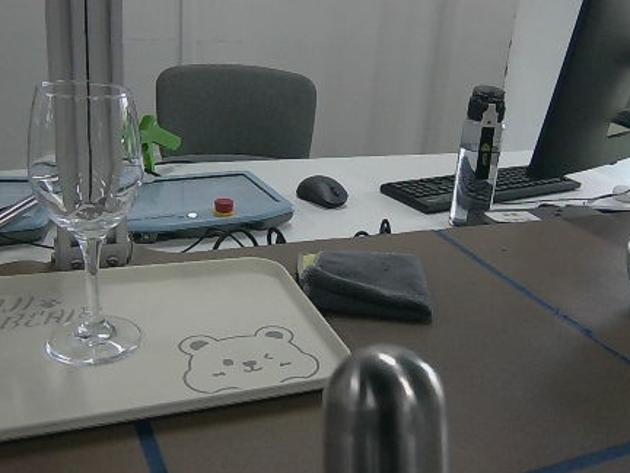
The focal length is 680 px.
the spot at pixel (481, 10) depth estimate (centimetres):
237.0
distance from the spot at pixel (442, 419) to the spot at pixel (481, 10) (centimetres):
245.9
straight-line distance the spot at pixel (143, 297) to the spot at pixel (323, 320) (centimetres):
16.6
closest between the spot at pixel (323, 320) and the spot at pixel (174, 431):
spot at pixel (174, 431)
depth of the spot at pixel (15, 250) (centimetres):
94.0
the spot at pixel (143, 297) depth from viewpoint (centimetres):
61.2
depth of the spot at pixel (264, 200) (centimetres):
113.8
